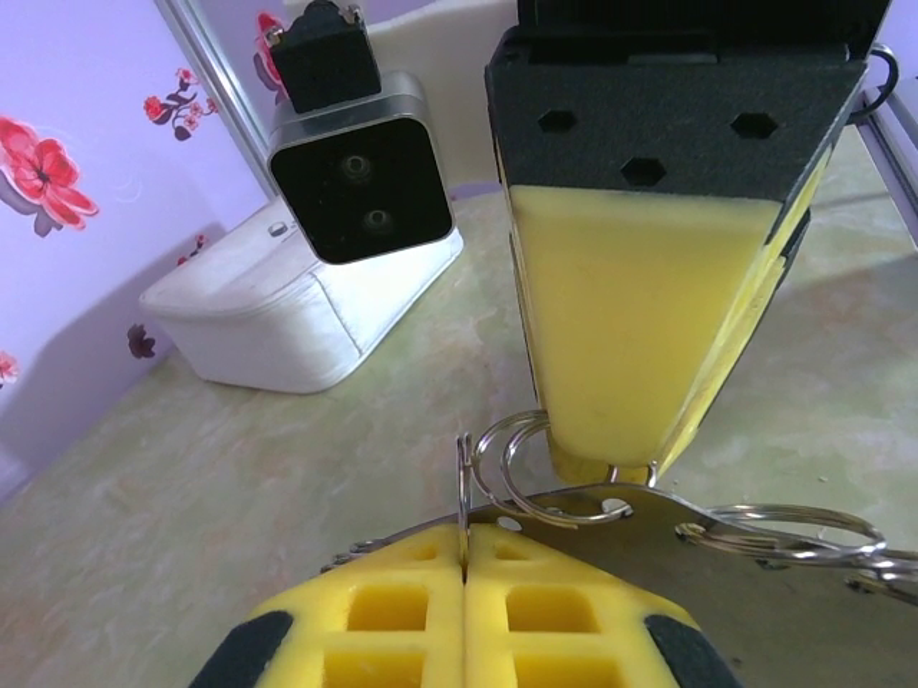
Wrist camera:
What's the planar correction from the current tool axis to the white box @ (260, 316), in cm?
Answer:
It's 15.6 cm to the left and 11.5 cm down.
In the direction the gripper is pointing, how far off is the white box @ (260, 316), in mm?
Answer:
The white box @ (260, 316): 306 mm.
